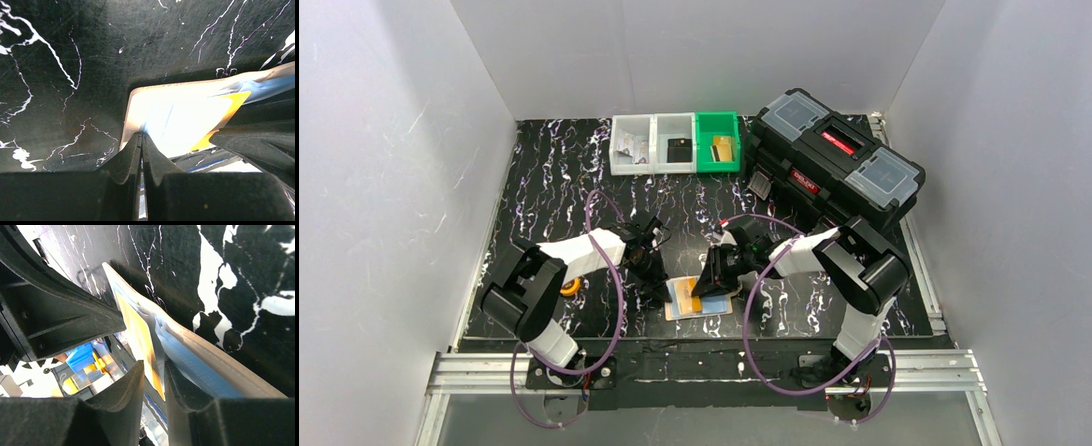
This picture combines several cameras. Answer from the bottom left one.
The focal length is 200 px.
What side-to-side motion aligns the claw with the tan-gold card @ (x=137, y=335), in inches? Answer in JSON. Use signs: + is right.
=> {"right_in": -0.4}
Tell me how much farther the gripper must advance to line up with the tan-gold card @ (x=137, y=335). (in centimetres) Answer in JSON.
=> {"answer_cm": 1.6}
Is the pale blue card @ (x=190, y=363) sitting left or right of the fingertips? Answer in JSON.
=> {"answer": "right"}
